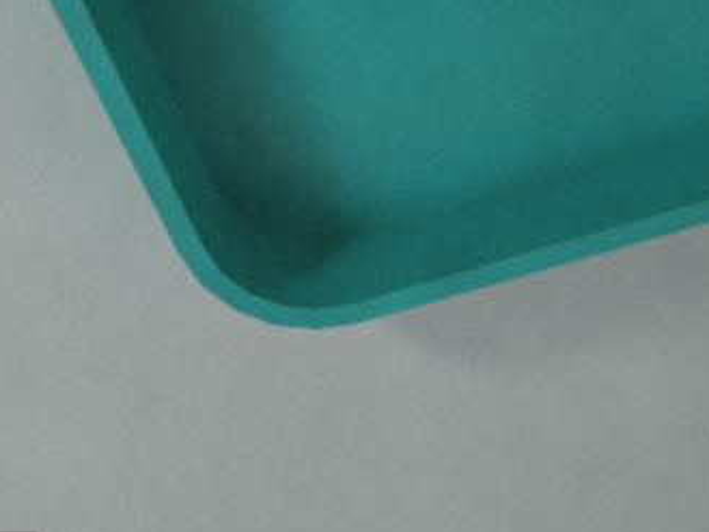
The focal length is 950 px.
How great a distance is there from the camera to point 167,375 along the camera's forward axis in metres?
0.247

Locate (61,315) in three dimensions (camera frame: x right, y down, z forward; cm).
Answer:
(-7.3, 1.2, 23.5)

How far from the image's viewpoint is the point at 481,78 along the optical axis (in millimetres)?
202

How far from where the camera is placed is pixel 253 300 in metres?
0.200

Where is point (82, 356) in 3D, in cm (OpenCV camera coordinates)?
(-6.9, 2.3, 24.2)

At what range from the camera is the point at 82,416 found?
0.831 ft

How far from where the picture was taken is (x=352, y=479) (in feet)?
0.887

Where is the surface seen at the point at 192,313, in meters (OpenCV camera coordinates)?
(-0.040, 0.012, 0.236)

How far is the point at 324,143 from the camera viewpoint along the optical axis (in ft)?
0.685

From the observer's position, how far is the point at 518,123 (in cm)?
20.8

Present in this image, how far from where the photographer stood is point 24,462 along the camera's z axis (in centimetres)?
26.1

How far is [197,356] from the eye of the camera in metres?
0.244
